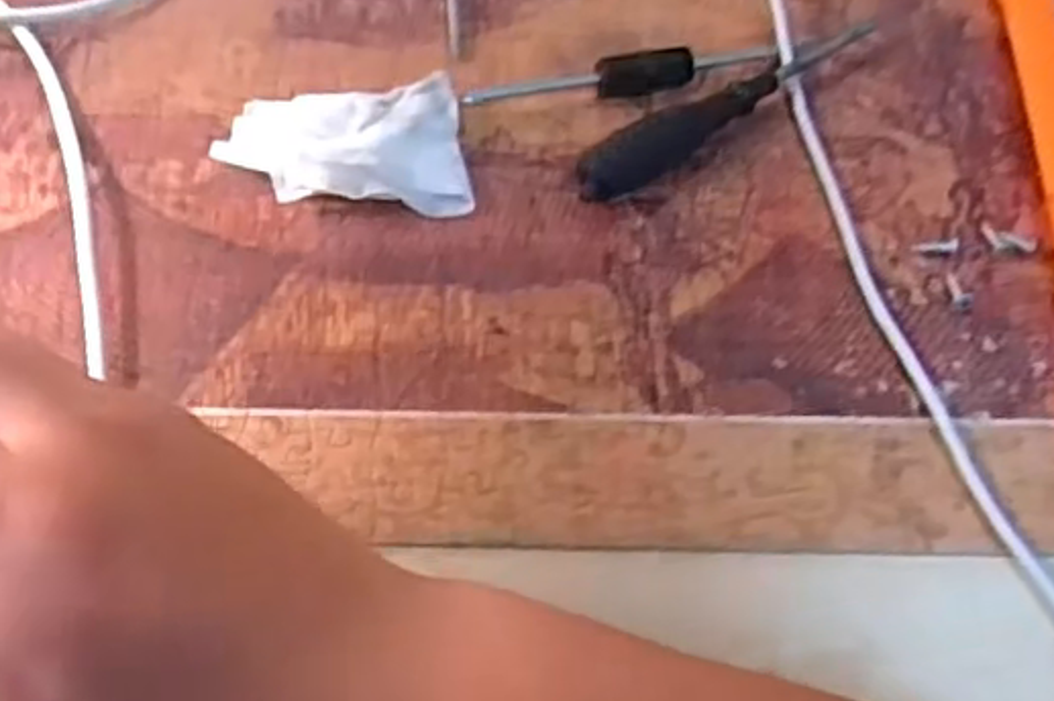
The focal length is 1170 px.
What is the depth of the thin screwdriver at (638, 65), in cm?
38.6
